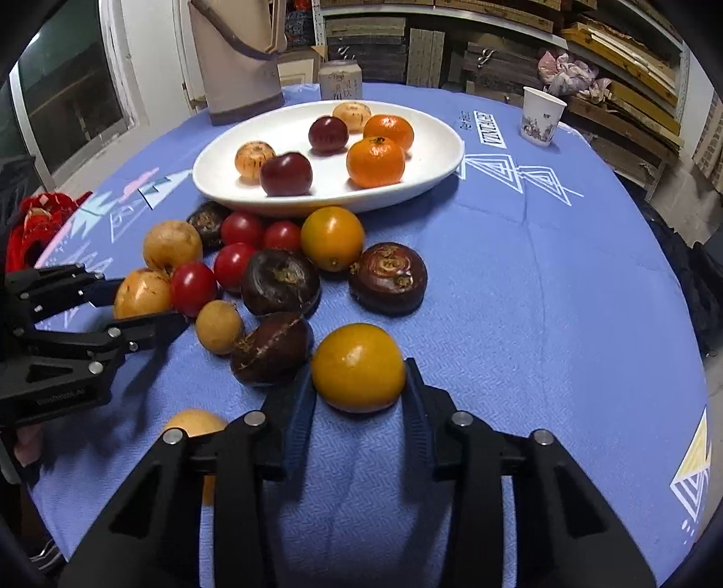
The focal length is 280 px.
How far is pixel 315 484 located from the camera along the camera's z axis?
98 millimetres

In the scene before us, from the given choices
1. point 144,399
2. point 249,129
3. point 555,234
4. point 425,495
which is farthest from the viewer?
point 249,129

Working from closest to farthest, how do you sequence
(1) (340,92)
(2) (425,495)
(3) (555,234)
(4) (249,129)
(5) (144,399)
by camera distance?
(2) (425,495) < (5) (144,399) < (3) (555,234) < (4) (249,129) < (1) (340,92)

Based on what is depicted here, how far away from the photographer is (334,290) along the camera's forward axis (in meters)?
0.161

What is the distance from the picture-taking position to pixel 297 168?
0.176 m

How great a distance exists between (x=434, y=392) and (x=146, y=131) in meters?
1.604

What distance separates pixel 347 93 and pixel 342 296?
342mm

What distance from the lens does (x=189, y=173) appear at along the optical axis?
0.283 meters

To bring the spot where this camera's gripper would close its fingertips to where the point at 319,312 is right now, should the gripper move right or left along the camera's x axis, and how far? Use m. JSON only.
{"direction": "left", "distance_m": 0.022}

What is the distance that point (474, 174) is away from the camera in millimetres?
238

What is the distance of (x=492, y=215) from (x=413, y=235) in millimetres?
75

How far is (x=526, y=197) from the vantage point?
216 millimetres

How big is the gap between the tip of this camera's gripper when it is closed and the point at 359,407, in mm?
29

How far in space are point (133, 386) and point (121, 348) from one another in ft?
0.141

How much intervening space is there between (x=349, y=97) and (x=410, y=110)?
11.7cm

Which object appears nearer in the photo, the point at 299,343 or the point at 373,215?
the point at 299,343

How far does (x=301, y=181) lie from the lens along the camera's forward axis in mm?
181

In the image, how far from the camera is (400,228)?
19.0 centimetres

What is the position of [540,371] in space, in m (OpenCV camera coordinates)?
(0.098, 0.039, 0.122)

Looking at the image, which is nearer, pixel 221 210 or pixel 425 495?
pixel 425 495

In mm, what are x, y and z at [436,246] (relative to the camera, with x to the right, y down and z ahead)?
(53, -34, 178)

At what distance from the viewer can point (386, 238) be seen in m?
0.184

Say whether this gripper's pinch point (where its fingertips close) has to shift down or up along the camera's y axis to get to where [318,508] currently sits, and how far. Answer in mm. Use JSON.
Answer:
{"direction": "down", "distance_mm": 52}

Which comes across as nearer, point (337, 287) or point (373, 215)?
point (337, 287)

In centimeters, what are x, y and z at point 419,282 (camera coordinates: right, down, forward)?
(3.2, -0.8, 14.0)

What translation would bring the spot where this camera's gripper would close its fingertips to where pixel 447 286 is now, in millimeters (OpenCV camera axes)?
(52, -43, 29)

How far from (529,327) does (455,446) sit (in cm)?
10.4
